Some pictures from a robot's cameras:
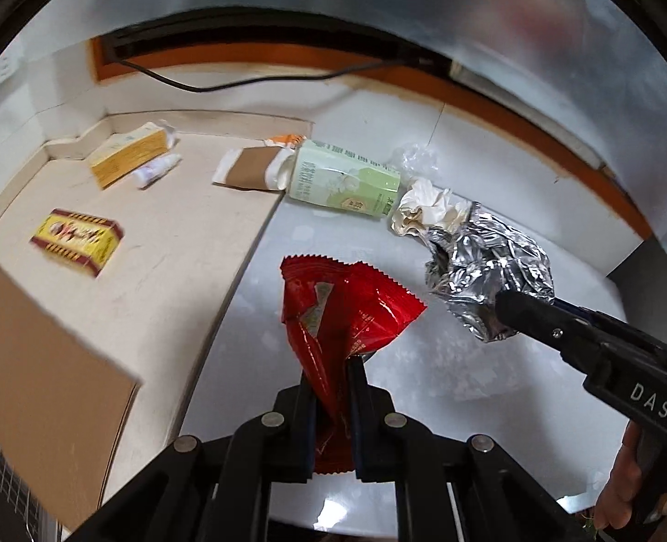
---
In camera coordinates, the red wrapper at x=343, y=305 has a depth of 4.6 in.
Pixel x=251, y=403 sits 7.5 in from the camera.
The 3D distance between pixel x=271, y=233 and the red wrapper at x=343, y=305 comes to 7.3 in.
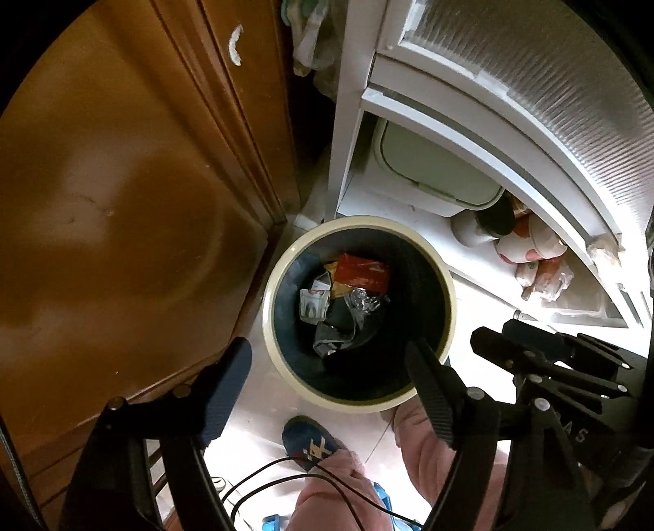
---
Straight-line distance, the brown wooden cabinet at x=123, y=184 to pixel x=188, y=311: 6.0 in.
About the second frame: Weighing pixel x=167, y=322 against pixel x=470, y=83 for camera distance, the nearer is pixel x=470, y=83.
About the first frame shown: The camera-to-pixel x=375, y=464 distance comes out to 2.3 in.
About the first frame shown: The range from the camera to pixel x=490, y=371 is 9.2 in.
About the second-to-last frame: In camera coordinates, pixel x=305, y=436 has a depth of 2.7 in.
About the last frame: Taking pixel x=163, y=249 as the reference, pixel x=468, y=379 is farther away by 14.7 in.
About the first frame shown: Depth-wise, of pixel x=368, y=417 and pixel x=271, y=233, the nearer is pixel x=368, y=417.
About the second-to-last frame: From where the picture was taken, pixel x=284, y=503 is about 5.9 in away.
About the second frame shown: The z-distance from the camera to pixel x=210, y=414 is 2.7 in.
